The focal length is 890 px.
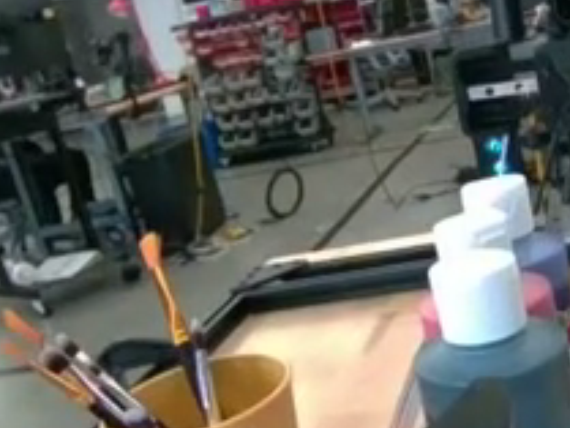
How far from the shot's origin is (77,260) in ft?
12.103

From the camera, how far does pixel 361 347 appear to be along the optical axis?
0.514 meters

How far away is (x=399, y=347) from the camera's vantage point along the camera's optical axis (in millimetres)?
499

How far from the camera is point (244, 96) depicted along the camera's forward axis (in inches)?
171.79

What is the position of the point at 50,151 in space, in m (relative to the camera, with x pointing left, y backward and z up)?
(0.895, -3.750, 0.240)

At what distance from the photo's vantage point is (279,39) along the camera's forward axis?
4.300m

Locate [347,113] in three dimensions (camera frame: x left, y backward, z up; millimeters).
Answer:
(-326, -4475, 501)

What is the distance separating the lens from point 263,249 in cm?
322.3

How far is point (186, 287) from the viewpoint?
3.103 metres

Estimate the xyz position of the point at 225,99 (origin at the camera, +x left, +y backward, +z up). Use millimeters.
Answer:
(263, -4387, 540)

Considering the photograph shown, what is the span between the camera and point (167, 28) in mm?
4738

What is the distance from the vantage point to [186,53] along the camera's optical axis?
4.448 m

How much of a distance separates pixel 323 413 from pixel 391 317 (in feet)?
0.327
